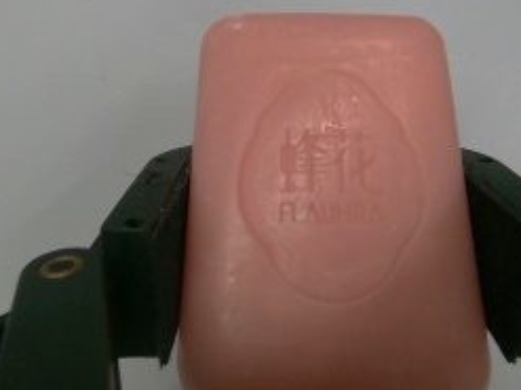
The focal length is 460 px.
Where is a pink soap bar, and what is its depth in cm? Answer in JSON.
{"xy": [334, 319], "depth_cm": 6.7}
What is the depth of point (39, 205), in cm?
14.3
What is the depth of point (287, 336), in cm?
6.6
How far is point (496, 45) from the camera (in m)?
0.167
